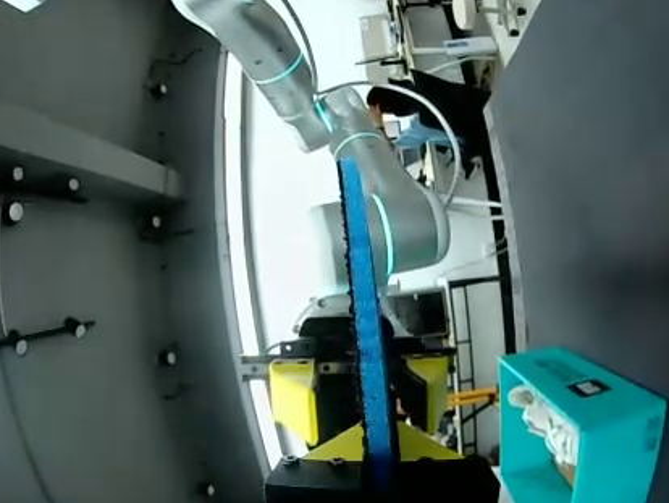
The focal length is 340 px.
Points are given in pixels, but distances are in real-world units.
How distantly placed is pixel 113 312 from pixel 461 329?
3059 millimetres

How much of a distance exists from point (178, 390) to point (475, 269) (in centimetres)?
311.1

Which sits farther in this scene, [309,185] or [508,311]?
[309,185]

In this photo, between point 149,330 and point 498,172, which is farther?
point 149,330

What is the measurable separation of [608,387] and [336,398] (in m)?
0.398

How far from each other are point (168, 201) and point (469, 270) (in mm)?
2938

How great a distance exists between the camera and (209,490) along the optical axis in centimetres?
276.5

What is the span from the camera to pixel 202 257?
3.124m

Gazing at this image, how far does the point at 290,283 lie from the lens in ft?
10.781

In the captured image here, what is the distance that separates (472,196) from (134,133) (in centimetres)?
330.0

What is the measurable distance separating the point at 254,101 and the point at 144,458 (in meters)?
3.605

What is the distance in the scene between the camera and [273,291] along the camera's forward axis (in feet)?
10.893

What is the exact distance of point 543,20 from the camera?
0.424 metres

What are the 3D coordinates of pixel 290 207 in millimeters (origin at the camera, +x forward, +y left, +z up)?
(3310, 437, 428)

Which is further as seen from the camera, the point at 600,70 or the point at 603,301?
the point at 603,301

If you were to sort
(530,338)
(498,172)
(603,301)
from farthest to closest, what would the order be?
(498,172), (530,338), (603,301)

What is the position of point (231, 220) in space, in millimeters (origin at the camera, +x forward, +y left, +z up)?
(3196, 992, 309)

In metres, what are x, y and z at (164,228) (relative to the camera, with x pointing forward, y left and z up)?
(3.167, 1.736, 0.269)

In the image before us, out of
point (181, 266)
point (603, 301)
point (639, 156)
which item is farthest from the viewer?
point (181, 266)

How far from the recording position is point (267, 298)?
10.932 ft

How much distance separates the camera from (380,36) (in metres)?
3.199

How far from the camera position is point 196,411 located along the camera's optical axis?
2.991m

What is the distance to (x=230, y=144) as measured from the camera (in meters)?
3.256
